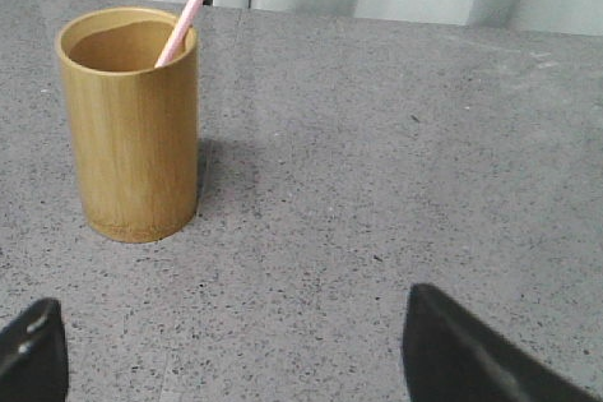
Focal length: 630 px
**Question:** If the hand keeps moving straight where it points, how far until the fingertips are level with the bamboo holder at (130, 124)?
**Answer:** 235 mm

**Question:** Is the bamboo holder to your left, gripper-wise? Reply YES or NO.
**Answer:** YES

